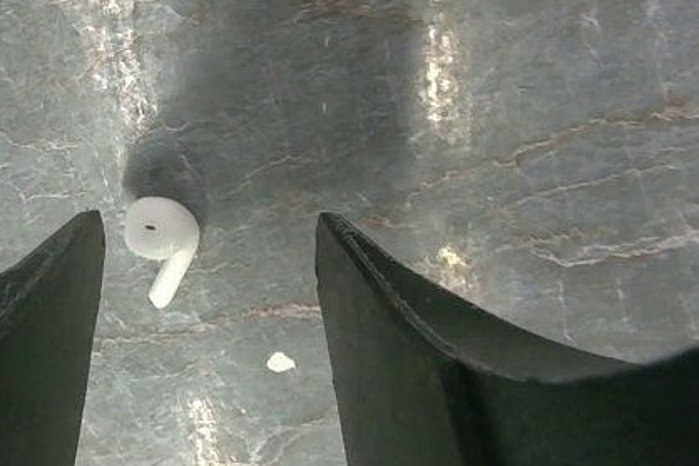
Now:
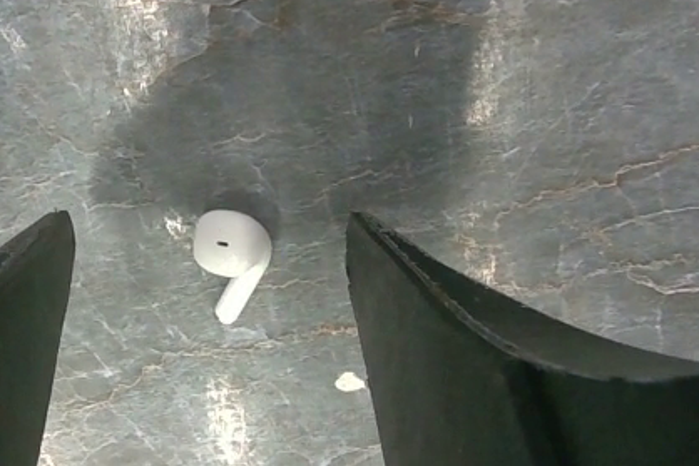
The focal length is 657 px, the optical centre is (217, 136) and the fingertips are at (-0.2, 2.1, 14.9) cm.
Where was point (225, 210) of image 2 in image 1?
[154, 197]
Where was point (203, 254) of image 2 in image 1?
[134, 240]
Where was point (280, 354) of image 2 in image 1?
[213, 337]
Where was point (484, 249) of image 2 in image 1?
[398, 229]
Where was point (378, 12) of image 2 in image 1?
[289, 5]
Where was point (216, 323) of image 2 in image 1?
[151, 308]
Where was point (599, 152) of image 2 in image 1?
[497, 134]
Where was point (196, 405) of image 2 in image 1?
[136, 390]
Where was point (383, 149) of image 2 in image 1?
[300, 135]
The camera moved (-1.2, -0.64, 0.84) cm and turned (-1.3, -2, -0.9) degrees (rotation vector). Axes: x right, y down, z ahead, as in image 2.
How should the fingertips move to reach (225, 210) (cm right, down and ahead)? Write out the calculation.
In image 1: (154, 197)
Lens distortion: small
Without the rotation = (154, 197) rotated by (1.3, 2, 0.9) degrees = (176, 181)
Parallax in x = 176 - 225 = -49 px
Pixels from centre = 176 - 217 = -41 px
Depth = (focal length * move right - pixels from centre * move ahead) / parallax = (657 * (-1.2) - (-41) * 0.84) / (-49) = (-788.4 - (-34.44)) / (-49) = -753.96 / (-49) = 15.4 cm
Right of the camera = (x - centre x) * depth / focal length = (225 - 217) * 15.4 / 657 = 0.2 cm
Down from the camera = (y - centre y) * depth / focal length = (210 - 136) * 15.4 / 657 = 1.7 cm
From the fingertips = (right, down, depth) - fingertips = (0.2, 1.7, 15.4) - (-0.2, 2.1, 14.9) = (0.4, -0.4, 0.5) cm
Would closing now pinch that exact spot? maybe
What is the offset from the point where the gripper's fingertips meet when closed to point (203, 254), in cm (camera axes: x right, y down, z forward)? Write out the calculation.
In image 1: (134, 240)
Lens distortion: small
Without the rotation = (134, 240) rotated by (1.3, 2, 0.9) degrees = (156, 223)
Parallax in x = 156 - 203 = -47 px
Pixels from centre = 156 - 217 = -61 px
Depth = (focal length * move right - pixels from centre * move ahead) / parallax = (657 * (-1.2) - (-61) * 0.84) / (-47) = (-788.4 - (-51.24)) / (-47) = -737.16 / (-47) = 15.7 cm
Right of the camera = (x - centre x) * depth / focal length = (203 - 217) * 15.7 / 657 = -0.3 cm
Down from the camera = (y - centre y) * depth / focal length = (254 - 136) * 15.7 / 657 = 2.8 cm
From the fingertips = (right, down, depth) - fingertips = (-0.3, 2.8, 15.7) - (-0.2, 2.1, 14.9) = (-0.1, 0.7, 0.8) cm
Would closing now pinch that exact spot? maybe
